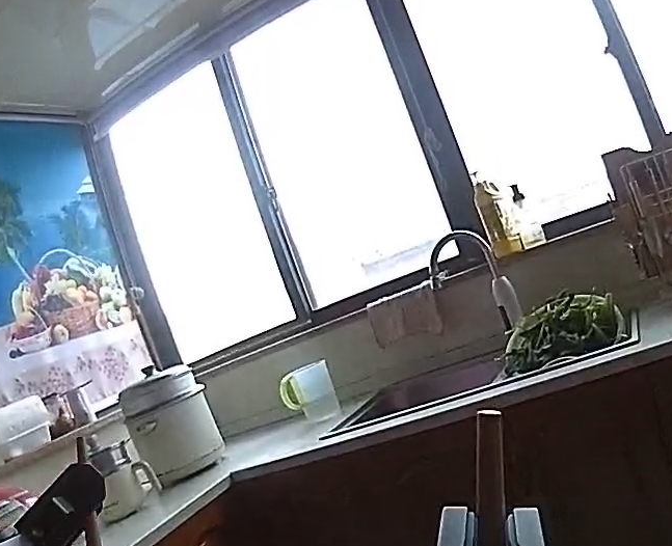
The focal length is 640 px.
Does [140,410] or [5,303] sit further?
[5,303]

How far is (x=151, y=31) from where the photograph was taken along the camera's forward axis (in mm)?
2282

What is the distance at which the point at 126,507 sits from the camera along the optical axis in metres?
1.56

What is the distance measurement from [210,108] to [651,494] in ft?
6.77

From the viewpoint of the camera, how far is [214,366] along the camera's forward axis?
2.38 meters

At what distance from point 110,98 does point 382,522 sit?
2.10 meters

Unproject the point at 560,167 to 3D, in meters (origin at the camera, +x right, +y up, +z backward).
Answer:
(0.691, 0.345, -1.914)

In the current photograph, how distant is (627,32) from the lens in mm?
1786

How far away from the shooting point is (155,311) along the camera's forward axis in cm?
260.1

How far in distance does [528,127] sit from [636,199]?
1.902ft

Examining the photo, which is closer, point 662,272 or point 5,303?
point 662,272

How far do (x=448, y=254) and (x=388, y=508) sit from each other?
0.83m

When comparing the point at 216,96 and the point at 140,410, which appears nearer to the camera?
the point at 140,410

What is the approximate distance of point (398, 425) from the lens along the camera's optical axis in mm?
1396

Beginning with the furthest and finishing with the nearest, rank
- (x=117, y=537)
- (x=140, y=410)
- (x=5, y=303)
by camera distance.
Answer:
(x=5, y=303)
(x=140, y=410)
(x=117, y=537)

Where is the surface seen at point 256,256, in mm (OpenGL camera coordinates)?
(-304, 64, -2418)

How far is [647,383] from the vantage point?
3.784 feet

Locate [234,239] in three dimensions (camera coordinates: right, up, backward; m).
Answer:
(-0.395, 0.134, -2.457)

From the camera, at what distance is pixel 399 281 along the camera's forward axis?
2.13 metres

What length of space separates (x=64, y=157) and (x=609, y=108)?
81.41 inches

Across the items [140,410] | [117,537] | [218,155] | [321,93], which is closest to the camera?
[117,537]

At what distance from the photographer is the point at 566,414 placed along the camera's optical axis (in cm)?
123.2

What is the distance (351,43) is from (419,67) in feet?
0.93
